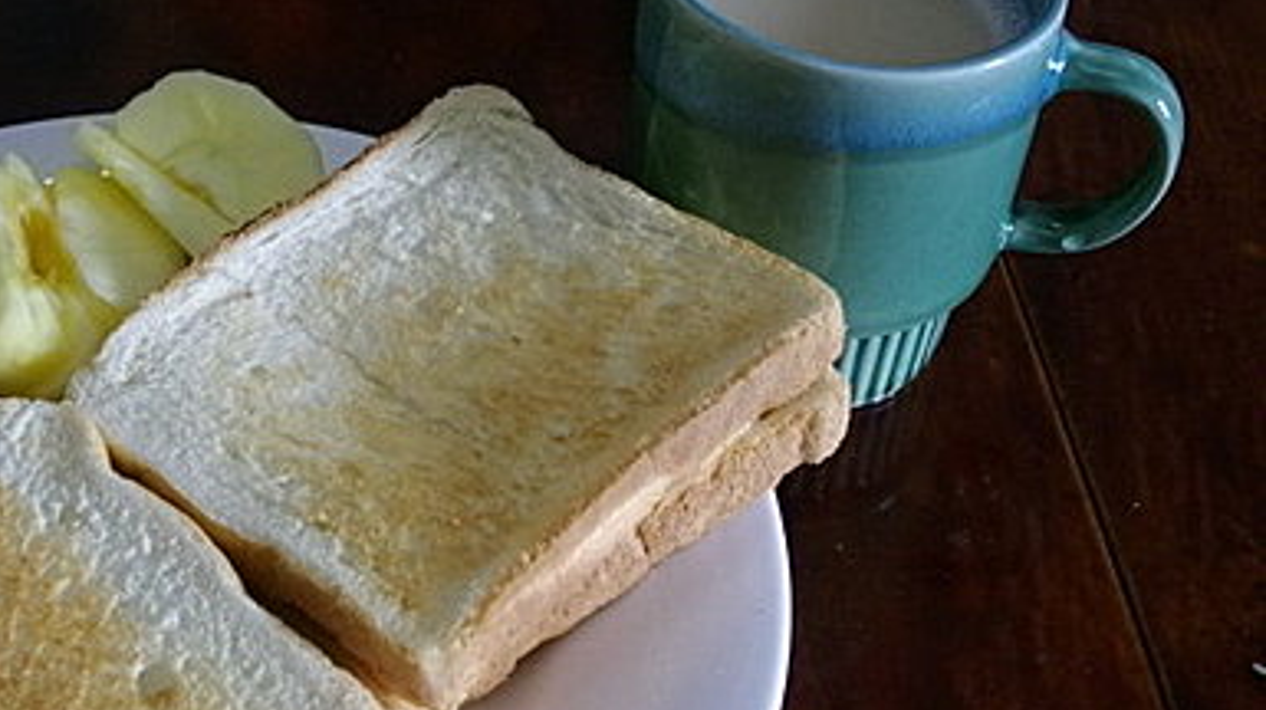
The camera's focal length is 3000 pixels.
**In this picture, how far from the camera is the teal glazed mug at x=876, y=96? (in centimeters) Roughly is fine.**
about 54 cm

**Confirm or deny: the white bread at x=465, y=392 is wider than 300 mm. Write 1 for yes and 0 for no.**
0

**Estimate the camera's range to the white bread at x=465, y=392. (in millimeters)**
about 546 mm

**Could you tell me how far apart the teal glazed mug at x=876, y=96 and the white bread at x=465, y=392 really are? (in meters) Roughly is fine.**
about 0.09 m

